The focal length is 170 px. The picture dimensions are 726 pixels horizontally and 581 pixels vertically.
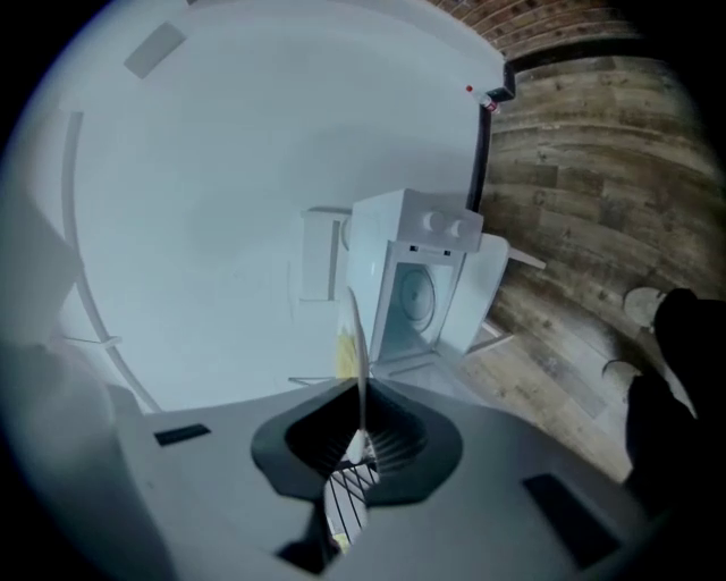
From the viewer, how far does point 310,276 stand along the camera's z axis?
1.986 feet

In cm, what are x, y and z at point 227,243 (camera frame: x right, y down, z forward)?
(-46.5, -15.7, 48.6)

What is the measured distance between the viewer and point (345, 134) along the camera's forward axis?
453mm

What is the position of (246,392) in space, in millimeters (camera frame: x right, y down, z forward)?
(-682, 601, 797)

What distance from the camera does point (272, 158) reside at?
0.42 meters

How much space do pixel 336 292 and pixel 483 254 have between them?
0.51 metres

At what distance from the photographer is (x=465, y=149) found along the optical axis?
0.59 meters

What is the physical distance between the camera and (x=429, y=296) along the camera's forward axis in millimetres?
505

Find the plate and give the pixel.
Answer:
(362, 361)

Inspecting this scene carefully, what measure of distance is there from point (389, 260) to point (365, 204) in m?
0.20

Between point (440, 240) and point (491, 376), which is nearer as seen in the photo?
point (440, 240)

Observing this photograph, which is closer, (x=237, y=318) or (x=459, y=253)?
(x=459, y=253)

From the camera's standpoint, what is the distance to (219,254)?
1.608ft

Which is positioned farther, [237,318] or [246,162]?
[237,318]

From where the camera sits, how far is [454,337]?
45.3cm

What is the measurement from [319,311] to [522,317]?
87.1 centimetres

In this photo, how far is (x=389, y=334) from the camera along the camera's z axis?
55.4 cm

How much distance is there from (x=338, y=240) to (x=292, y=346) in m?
0.54
